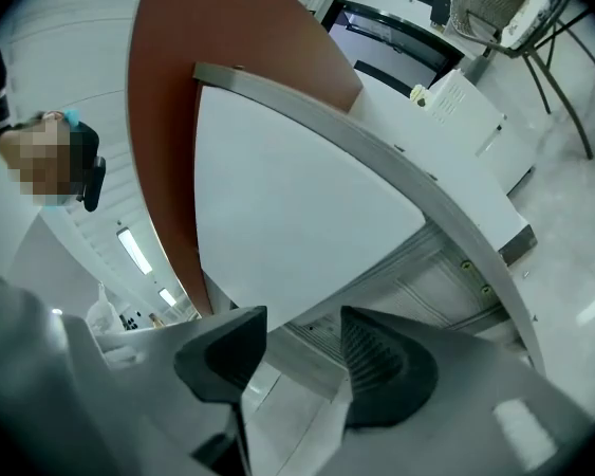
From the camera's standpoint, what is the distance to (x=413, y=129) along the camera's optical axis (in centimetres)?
28.5

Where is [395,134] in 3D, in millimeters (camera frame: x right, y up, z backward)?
(243, 250, -306)

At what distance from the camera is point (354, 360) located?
0.265 feet

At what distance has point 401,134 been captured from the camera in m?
0.301

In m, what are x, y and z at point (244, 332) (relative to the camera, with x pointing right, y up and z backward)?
(-0.026, -0.047, -0.071)

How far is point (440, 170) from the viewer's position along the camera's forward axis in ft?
0.950

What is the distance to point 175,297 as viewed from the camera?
3.851 metres

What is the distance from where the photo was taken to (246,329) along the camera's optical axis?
0.074 metres

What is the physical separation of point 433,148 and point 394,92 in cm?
17.5

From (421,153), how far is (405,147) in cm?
4.3

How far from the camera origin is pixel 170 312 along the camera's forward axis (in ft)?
12.450

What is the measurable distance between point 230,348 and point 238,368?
0.017 m

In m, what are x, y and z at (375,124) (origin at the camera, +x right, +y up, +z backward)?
(0.196, 0.281, -0.315)

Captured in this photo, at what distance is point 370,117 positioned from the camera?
1.032ft

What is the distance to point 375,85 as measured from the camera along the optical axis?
27.6 centimetres

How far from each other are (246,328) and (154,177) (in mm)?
136
